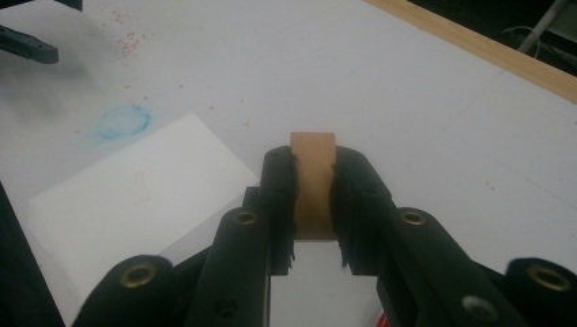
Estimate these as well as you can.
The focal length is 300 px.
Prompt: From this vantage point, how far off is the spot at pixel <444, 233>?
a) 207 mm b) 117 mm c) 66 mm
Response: c)

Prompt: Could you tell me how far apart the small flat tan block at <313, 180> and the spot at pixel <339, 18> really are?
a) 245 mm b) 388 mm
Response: b)

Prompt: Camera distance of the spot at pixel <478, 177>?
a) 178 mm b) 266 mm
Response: b)

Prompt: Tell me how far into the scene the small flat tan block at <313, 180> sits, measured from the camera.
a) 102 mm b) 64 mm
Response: a)

